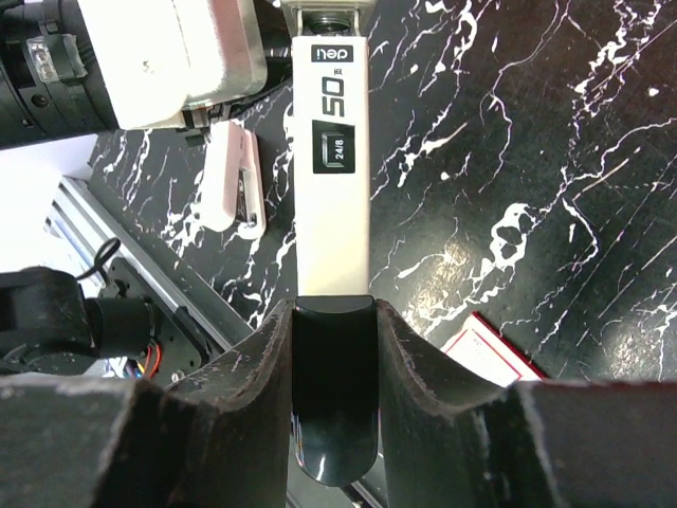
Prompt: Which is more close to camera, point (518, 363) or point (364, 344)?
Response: Point (364, 344).

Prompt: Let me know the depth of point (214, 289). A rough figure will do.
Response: About 41 cm.

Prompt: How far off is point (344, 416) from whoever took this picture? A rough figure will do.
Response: About 13 cm.

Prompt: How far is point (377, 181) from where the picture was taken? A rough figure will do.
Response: About 32 cm.

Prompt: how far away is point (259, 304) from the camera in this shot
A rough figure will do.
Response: About 38 cm.

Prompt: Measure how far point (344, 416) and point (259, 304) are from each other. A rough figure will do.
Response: About 25 cm.

